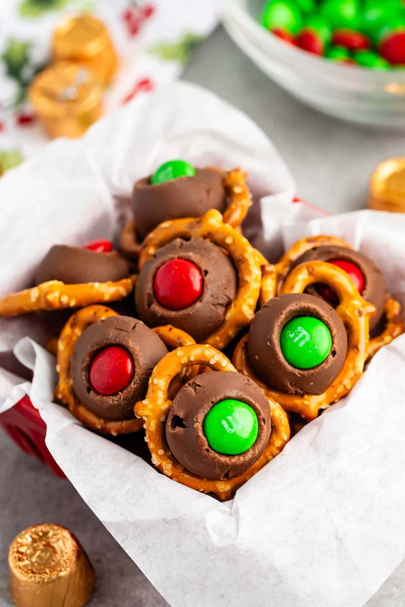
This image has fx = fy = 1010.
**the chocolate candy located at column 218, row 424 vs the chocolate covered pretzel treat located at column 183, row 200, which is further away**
the chocolate covered pretzel treat

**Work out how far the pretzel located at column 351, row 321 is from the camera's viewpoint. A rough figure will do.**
0.27 metres

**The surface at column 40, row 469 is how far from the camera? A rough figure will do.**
0.32 metres

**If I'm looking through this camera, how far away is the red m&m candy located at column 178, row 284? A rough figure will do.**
0.27 metres

